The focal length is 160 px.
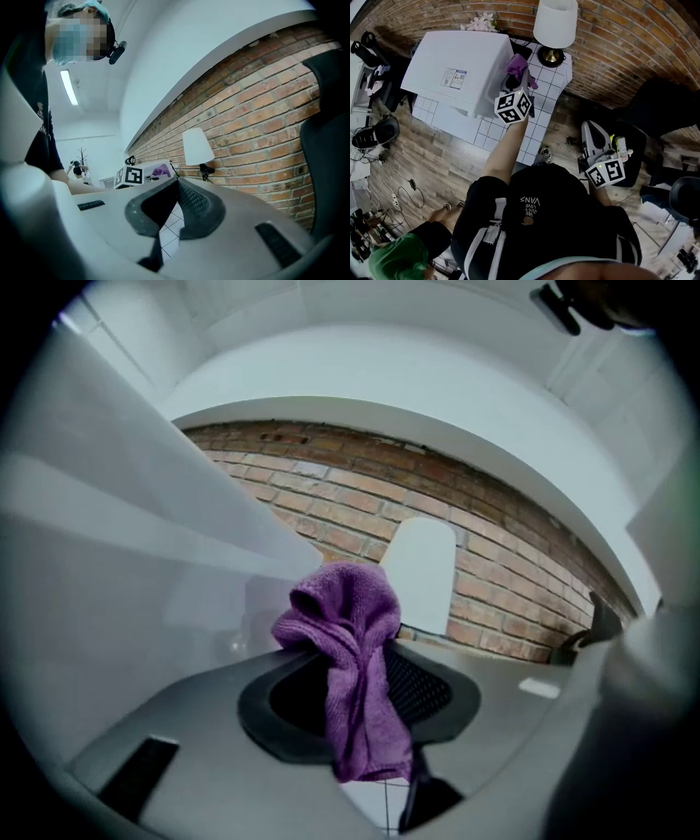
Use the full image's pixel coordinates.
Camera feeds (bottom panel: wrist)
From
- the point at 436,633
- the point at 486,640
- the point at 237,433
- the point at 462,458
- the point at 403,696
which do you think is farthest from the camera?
the point at 237,433

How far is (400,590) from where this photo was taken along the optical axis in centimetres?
23.5

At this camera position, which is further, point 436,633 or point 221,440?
point 221,440

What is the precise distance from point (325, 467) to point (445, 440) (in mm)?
350

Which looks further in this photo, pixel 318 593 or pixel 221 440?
pixel 221 440

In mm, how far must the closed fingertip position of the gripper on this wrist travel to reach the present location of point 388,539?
326

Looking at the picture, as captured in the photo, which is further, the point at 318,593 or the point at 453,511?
the point at 453,511

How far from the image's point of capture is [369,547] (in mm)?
407

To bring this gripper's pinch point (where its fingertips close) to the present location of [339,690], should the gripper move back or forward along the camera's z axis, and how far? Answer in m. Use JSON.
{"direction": "back", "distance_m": 0.032}

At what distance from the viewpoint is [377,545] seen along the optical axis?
0.41m

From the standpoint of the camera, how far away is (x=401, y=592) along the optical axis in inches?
9.17

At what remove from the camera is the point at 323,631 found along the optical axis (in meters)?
0.08

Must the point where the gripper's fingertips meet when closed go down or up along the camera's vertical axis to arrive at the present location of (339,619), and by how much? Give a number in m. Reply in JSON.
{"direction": "up", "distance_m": 0.020}

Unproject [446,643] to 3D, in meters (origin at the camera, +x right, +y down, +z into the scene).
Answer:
(0.233, 0.208, 0.351)

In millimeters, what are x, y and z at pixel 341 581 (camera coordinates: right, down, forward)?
(-6, 13, 92)

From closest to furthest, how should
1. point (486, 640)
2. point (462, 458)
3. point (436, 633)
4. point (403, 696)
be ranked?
point (403, 696) → point (436, 633) → point (486, 640) → point (462, 458)

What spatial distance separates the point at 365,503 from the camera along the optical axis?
43.0 centimetres

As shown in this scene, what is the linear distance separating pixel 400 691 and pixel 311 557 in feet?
0.49

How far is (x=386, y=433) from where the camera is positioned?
1.384ft

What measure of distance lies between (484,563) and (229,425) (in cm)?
120.2

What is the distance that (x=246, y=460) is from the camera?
0.50 metres

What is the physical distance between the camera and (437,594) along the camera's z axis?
0.740 ft

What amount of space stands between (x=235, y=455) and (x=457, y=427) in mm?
764

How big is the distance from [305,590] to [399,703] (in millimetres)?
81

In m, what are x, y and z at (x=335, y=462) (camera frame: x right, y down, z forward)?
(-0.054, -0.299, 0.464)

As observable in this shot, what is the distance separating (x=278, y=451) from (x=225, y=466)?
246 mm

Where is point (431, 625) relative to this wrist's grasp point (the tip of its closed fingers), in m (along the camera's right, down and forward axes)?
(0.102, 0.039, 0.098)
